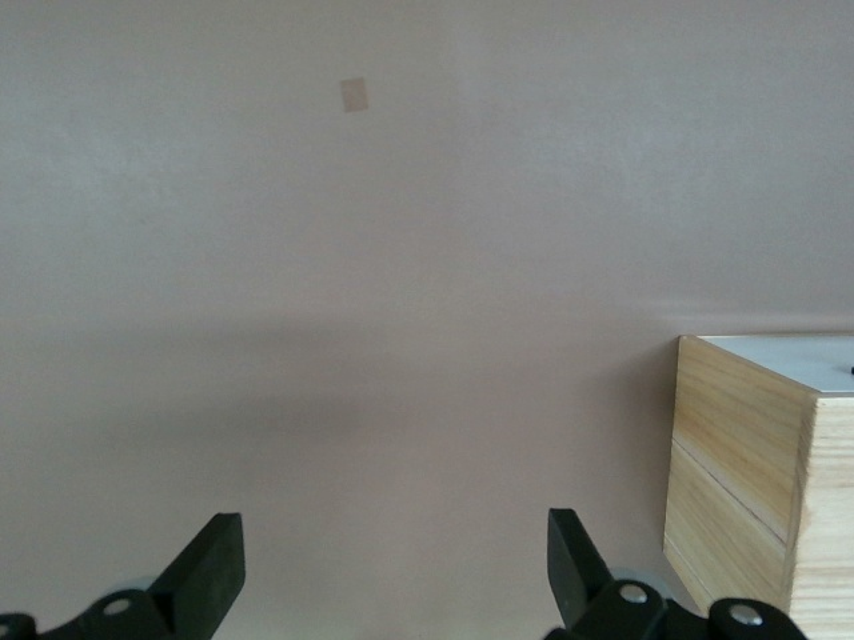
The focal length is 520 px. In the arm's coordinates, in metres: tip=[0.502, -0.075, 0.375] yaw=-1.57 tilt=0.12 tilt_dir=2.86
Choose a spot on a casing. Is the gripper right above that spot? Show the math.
Casing: pixel (761, 472)
Going straight down, the gripper lands at: (433, 310)
Error right in the image ~ 0.254 m
Error up in the image ~ -0.101 m
Image right, in the arm's axes = (cos(yaw), sin(yaw)) = (cos(-1.57), sin(-1.57)) = (0.001, -1.000)
Image up, in the arm's axes = (-sin(yaw), cos(yaw)) = (1.000, 0.001)
Move = error right * image right + error up * image up = 0.254 * (0.001, -1.000) + (-0.101) * (1.000, 0.001) = (-0.101, -0.254) m
Goal = tip + move = (0.502, -0.075) + (-0.101, -0.254) = (0.401, -0.329) m
Distance to move = sqrt((-0.101)**2 + (-0.254)**2) = 0.273 m
Lined up (within 0.02 m)? 0.273 >= 0.02, so no
